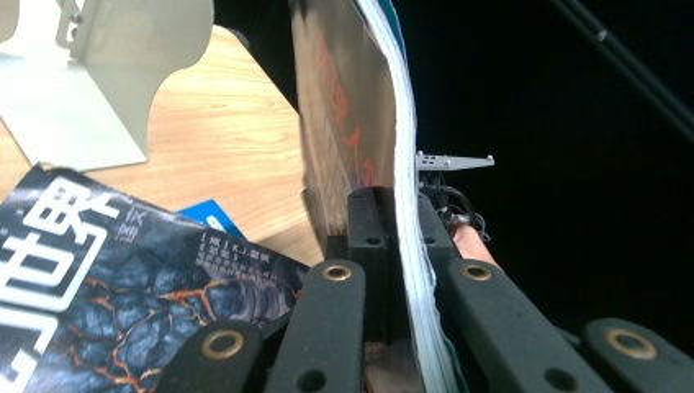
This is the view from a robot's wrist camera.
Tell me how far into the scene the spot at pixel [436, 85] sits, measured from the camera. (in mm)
1148 millimetres
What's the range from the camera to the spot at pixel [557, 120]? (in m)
0.974 metres
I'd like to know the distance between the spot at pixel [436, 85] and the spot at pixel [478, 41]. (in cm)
17.5 centimetres
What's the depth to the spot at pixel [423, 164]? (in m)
0.364 metres
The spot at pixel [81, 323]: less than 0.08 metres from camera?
no
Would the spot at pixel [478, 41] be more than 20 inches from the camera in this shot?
yes
